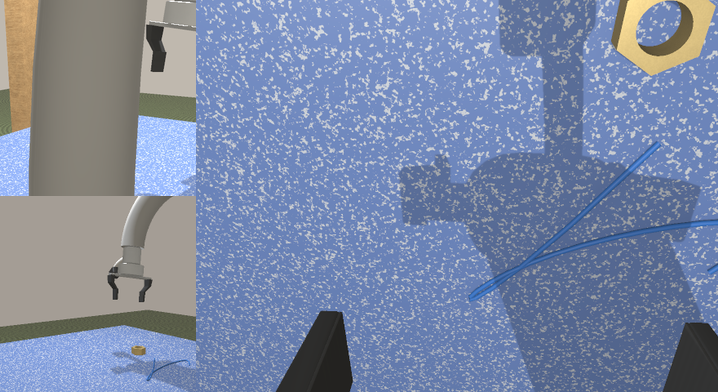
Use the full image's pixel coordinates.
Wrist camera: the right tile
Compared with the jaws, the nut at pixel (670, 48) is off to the right.
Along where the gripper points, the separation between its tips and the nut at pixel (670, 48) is 14.8cm.
